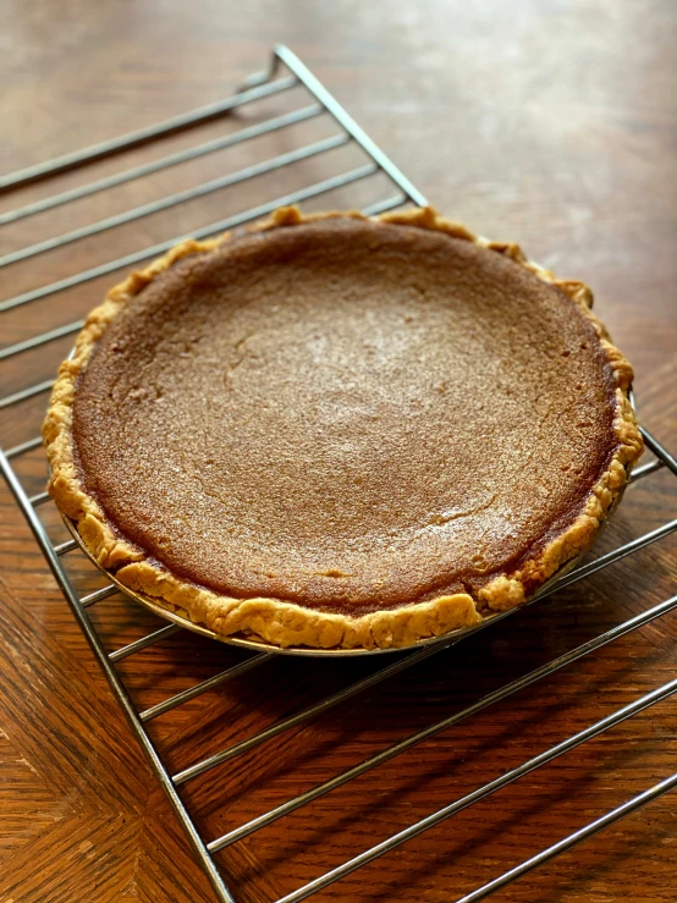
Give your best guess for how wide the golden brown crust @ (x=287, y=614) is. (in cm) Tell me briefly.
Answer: 22.1 centimetres, roughly.
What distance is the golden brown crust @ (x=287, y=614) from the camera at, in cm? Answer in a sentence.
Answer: It's about 60.5 centimetres away.
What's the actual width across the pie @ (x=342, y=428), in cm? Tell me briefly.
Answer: 24.8 centimetres, roughly.
